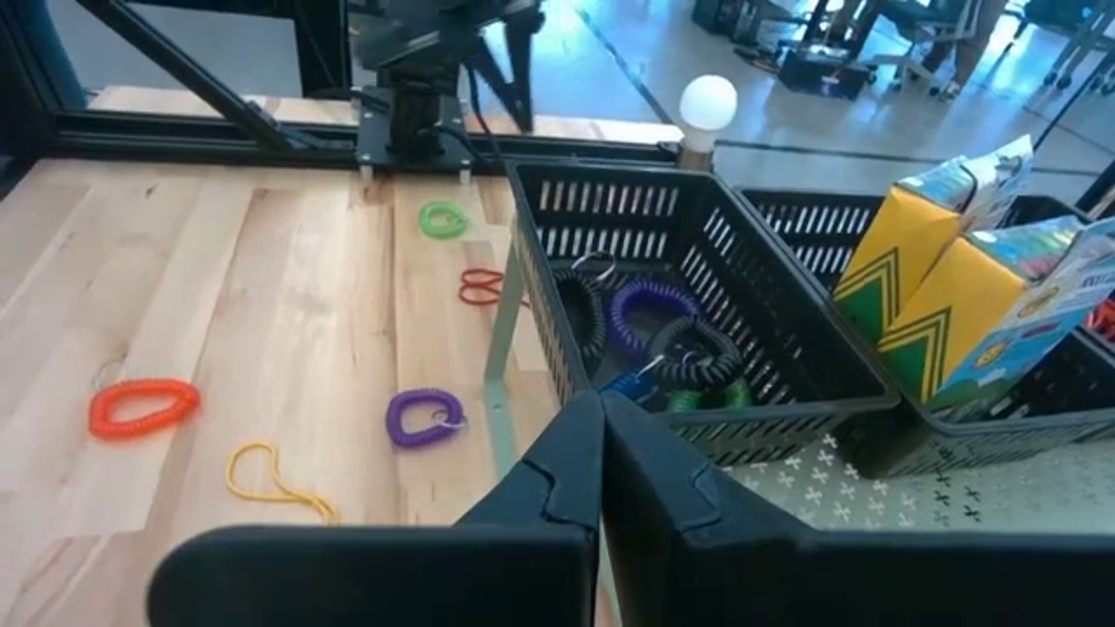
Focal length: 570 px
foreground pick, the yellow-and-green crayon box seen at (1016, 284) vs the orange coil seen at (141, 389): the yellow-and-green crayon box
